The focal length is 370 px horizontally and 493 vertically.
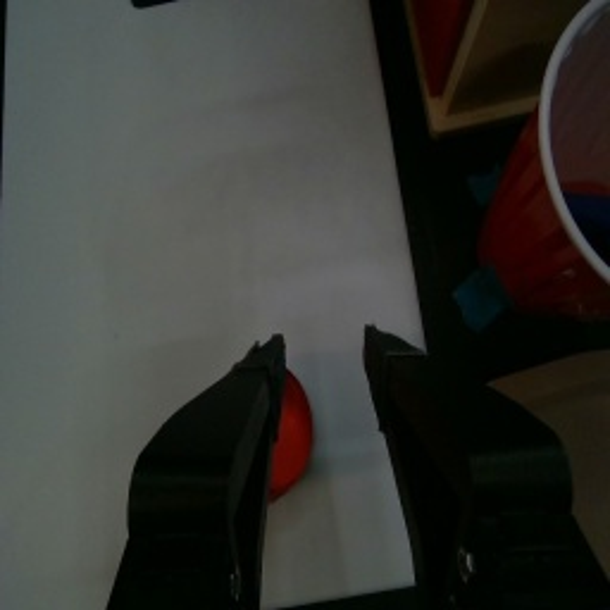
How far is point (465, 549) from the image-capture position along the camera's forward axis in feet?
0.241

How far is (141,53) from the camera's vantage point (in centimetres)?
25.8

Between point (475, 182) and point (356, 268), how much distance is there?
3.39 inches

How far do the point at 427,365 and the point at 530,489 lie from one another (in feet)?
0.131

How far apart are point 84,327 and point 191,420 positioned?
0.180m

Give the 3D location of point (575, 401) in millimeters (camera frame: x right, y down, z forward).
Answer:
(149, 39, 202)

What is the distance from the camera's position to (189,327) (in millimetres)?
223

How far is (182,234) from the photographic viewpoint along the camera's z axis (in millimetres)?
233

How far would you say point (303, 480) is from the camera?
204 mm

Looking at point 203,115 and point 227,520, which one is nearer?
point 227,520

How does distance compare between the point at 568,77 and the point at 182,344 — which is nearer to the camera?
the point at 568,77

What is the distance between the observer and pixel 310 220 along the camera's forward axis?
229 millimetres

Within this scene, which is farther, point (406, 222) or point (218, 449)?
point (406, 222)

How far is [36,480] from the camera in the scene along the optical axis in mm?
214

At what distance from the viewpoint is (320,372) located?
0.213m

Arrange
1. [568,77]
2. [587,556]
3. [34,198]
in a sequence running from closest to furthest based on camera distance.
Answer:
1. [587,556]
2. [568,77]
3. [34,198]

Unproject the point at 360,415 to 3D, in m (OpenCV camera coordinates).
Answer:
(0.032, 0.046, 0.208)

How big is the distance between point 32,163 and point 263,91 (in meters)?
0.161

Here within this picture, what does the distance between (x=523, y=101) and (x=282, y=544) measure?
24.7 centimetres

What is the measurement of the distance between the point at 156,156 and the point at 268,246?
90 mm

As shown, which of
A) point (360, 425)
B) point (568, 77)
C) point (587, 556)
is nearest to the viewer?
point (587, 556)

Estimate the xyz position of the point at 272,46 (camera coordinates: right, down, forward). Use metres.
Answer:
(-0.020, -0.132, 0.252)

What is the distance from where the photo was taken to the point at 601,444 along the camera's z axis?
0.198 m
